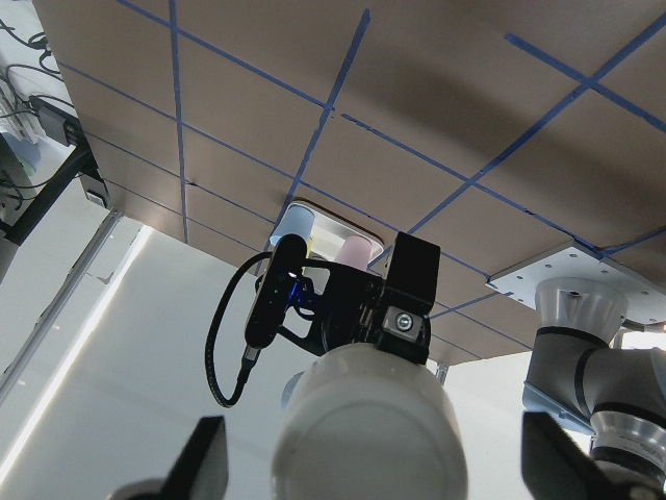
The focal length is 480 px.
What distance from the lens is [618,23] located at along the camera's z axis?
17.31 inches

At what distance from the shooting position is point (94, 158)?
1.21m

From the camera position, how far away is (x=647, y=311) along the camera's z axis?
0.83 meters

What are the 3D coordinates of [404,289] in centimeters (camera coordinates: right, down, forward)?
(3.7, 2.1, 26.0)

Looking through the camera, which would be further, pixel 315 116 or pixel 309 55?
pixel 315 116

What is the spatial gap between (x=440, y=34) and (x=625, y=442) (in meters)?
0.56

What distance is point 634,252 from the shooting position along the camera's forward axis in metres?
0.73

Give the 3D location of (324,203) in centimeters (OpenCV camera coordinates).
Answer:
(-2.2, -9.2, 95.8)

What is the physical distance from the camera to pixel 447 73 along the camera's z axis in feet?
1.85

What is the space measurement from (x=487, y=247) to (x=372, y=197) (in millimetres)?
226

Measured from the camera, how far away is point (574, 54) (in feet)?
1.58

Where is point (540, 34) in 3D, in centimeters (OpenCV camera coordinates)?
(20.3, -21.3, 47.8)

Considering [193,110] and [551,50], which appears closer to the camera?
[551,50]

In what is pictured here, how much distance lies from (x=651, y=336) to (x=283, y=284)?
0.85m

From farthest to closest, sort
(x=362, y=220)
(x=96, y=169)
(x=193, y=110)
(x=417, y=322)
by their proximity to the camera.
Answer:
(x=96, y=169) → (x=362, y=220) → (x=193, y=110) → (x=417, y=322)

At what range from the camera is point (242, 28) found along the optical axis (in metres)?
0.62

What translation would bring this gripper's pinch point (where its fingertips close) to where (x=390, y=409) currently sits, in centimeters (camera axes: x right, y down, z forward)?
(1.1, 0.8, 3.9)

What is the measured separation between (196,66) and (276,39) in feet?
0.56

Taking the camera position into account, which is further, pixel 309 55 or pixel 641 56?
pixel 309 55

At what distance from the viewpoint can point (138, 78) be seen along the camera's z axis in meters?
0.81

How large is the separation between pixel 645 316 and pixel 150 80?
0.94 m

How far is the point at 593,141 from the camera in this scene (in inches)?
22.45

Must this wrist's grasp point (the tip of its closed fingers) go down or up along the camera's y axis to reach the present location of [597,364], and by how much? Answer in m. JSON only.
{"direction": "down", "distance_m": 0.112}

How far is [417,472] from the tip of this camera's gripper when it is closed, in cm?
5.3

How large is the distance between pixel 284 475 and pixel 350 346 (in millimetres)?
72

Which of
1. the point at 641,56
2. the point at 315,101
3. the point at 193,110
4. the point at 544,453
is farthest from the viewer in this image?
the point at 193,110

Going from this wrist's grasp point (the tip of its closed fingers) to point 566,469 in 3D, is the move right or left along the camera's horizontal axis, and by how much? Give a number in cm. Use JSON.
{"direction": "right", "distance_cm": 4.4}
